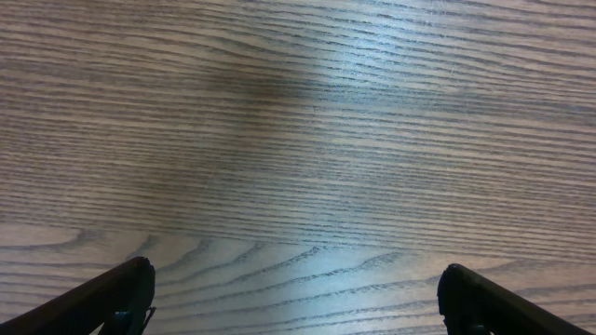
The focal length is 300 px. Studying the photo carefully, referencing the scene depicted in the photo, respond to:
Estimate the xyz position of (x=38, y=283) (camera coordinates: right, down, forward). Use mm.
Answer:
(-157, 69, 180)

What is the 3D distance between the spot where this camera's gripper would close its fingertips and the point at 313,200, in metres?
0.075

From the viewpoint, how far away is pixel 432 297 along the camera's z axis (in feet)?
0.603

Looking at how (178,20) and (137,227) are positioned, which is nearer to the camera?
(178,20)

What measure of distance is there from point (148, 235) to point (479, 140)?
191 mm

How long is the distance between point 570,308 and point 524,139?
0.116 metres

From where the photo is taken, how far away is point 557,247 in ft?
0.577

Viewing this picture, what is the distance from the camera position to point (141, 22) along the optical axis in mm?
146

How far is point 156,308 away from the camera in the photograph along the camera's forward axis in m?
0.185

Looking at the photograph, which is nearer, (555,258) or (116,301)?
(116,301)

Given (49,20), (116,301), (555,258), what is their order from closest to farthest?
(116,301) → (49,20) → (555,258)

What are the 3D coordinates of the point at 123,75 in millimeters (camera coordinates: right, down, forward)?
(-89, -47, 152)

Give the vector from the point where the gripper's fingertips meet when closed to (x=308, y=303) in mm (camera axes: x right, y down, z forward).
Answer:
(7, 49, 89)

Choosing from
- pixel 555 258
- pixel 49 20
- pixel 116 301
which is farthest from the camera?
pixel 555 258

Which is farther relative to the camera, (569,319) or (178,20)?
(569,319)

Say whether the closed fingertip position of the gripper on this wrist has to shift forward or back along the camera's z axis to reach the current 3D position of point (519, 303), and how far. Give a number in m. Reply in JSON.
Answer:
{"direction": "back", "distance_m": 0.029}

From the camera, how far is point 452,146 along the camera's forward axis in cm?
16.1

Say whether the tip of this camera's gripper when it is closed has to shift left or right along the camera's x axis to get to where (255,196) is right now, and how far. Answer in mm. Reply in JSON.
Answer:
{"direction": "left", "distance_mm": 23}

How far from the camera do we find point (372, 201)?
168 mm

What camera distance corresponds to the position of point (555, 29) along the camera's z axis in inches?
5.80

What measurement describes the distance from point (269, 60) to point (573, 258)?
0.209m

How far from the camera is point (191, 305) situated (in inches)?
7.26

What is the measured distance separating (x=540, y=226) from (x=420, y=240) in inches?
2.74

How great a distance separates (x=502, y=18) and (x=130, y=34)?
0.182 meters

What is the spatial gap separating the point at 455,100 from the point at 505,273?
11.0 centimetres

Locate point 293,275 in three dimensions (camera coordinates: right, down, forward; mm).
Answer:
(-3, 64, 180)

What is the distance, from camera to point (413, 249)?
0.176 metres
